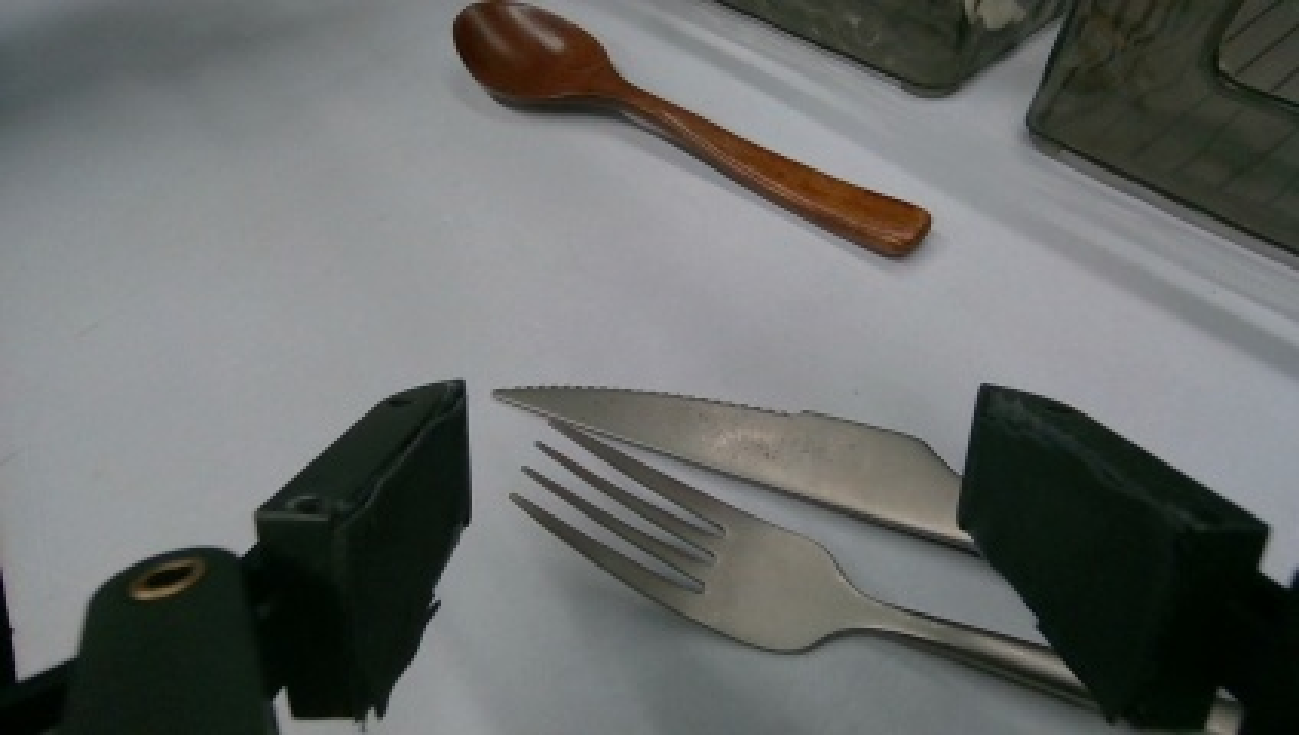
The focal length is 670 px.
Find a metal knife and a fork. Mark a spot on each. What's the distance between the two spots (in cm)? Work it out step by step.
Metal knife: at (859, 467), depth ≈ 13.5 cm
Fork: at (770, 592), depth ≈ 12.3 cm
Offset in the image plane ≈ 2.9 cm
Depth offset = 13.5 - 12.3 = 1.2 cm
Total distance = √(offset in the image plane² + depth offset²) = √(2.9² + 1.2²) = 3.1 cm
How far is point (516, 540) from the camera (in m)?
0.136
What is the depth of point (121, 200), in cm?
23.3
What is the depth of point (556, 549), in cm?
13.4
